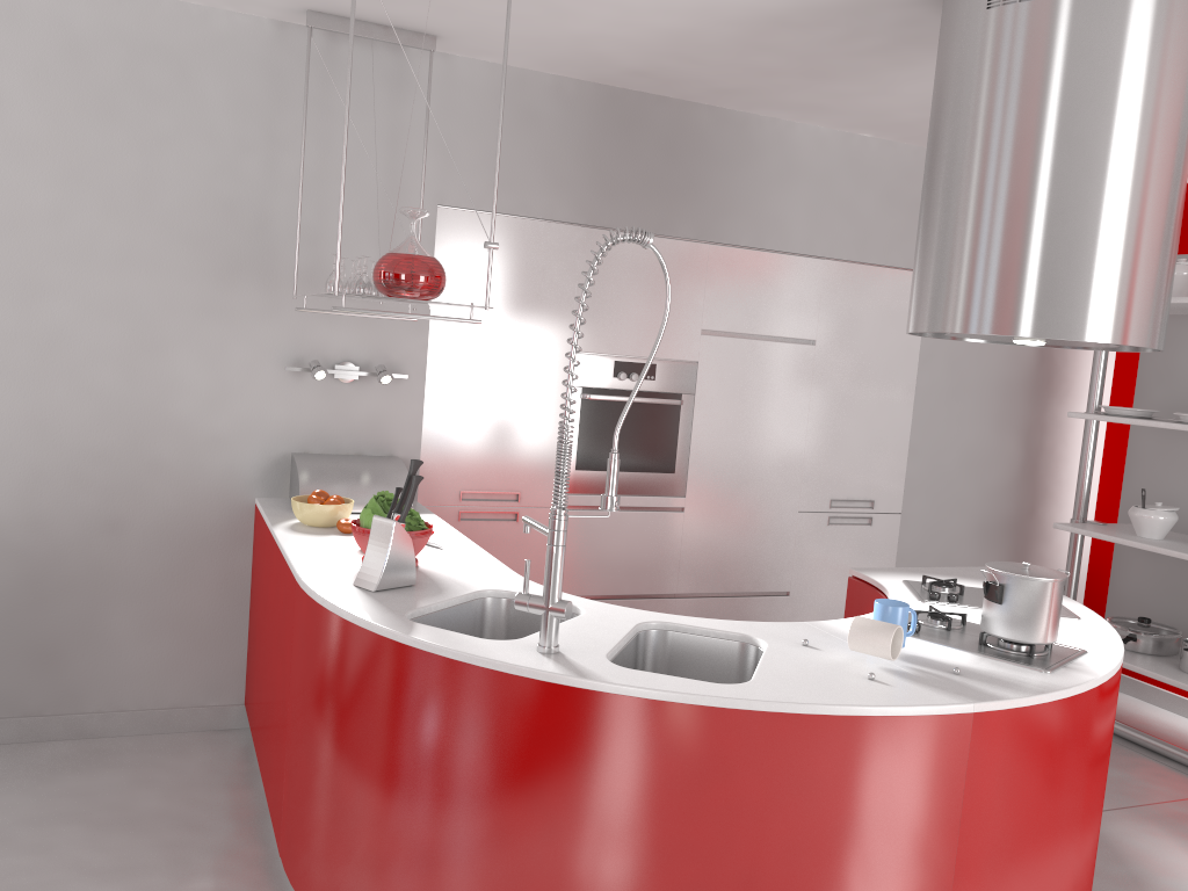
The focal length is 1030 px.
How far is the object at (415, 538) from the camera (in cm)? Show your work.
Edges: (351, 533), (433, 534)
Physical size ≈ 23.2 cm
Size in pixels = √((433 − 351)² + (534 − 533)²) = 82 px
Distance from the camera = focal length × physical size / size in pixels = 1030 × 23.2 / 82 = 291.4 cm
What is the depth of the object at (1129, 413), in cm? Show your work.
Edges: (1102, 410), (1157, 415)
Physical size ≈ 24.7 cm
Size in pixels = √((1157 − 1102)² + (415 − 410)²) = 55 px
Distance from the camera = focal length × physical size / size in pixels = 1030 × 24.7 / 55 = 462.6 cm
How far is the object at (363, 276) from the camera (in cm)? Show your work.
Edges: (364, 256), (363, 296)
Physical size ≈ 12.7 cm
Size in pixels = √((364 − 363)² + (296 − 256)²) = 40 px
Distance from the camera = focal length × physical size / size in pixels = 1030 × 12.7 / 40 = 327.0 cm
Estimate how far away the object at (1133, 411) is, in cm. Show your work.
Edges: (1102, 409), (1156, 414)
Physical size ≈ 24.0 cm
Size in pixels = √((1156 − 1102)² + (414 − 409)²) = 54 px
Distance from the camera = focal length × physical size / size in pixels = 1030 × 24.0 / 54 = 457.8 cm
